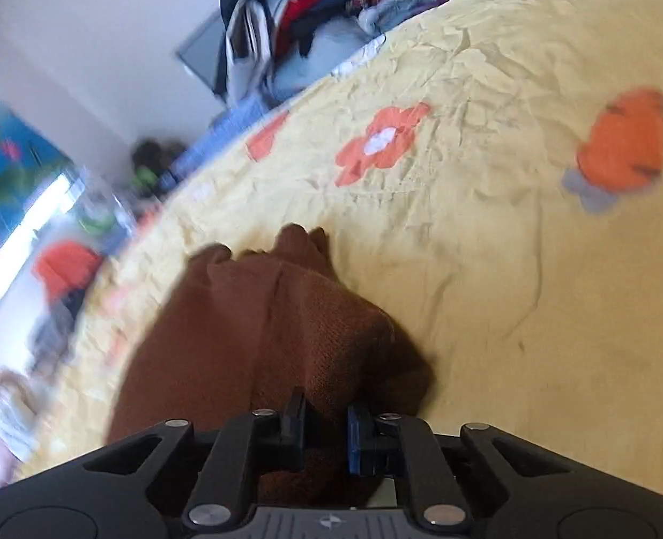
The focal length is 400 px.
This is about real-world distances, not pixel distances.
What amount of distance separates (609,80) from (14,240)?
2735mm

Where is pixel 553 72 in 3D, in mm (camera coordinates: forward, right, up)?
(217, 149, 138)

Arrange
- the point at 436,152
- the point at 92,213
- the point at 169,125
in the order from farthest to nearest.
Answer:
the point at 169,125 > the point at 92,213 > the point at 436,152

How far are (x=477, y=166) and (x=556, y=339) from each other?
0.122 meters

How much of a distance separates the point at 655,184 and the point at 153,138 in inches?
128.05

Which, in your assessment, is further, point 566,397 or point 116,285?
point 116,285

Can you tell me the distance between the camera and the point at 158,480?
0.063 metres

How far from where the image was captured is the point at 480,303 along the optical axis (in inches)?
6.27

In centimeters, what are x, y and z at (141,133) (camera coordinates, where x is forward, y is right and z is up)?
(277.4, -147.9, 110.1)

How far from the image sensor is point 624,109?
15.7 cm

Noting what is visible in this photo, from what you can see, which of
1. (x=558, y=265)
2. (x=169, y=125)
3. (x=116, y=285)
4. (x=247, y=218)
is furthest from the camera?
(x=169, y=125)

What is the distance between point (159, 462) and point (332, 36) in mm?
1991

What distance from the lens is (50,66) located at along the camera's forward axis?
89.55 inches

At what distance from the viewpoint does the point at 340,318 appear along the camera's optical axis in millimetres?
138

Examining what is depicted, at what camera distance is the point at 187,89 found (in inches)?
97.89

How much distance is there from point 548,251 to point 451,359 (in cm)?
6.1

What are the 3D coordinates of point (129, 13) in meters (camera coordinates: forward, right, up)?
(2.041, -1.343, 1.770)

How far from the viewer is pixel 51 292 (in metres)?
1.369

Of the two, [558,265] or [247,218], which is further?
[247,218]

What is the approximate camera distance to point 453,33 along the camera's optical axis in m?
0.376

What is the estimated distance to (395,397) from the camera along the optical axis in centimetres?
14.5

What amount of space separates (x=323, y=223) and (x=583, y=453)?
0.773 ft

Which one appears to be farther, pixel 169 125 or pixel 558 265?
pixel 169 125
